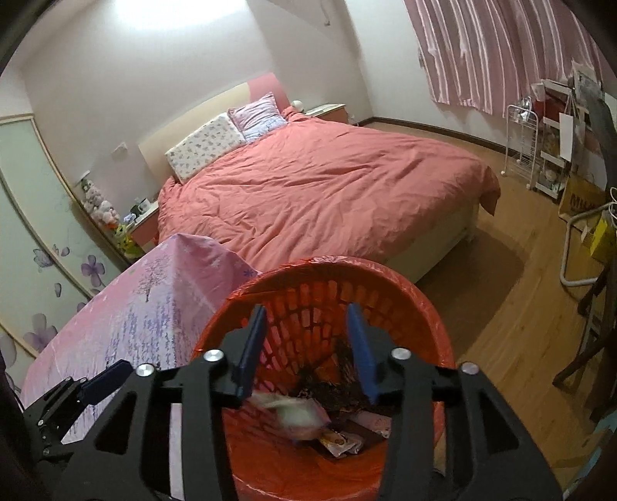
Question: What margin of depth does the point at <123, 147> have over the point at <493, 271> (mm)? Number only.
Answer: 702

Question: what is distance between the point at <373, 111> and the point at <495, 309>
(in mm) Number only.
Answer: 2644

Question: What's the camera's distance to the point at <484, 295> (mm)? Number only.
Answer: 783

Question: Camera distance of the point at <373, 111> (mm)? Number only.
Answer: 2504

